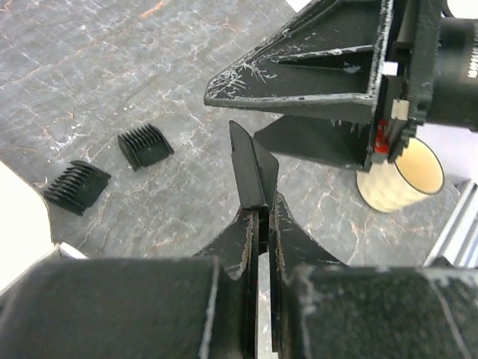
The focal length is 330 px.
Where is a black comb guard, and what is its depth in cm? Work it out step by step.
Pixel: (79, 185)
Edge pixels: (61, 207), (91, 166)
Apparent size = sqrt((91 - 61)**2 + (207 - 166)**2) = 51 px
Real size ~ 5.0 cm
Distance = focal length * real size / apparent size = 330 * 5.0 / 51 = 32.4 cm
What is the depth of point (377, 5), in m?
0.145
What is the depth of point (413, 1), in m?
0.161
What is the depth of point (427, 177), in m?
0.431
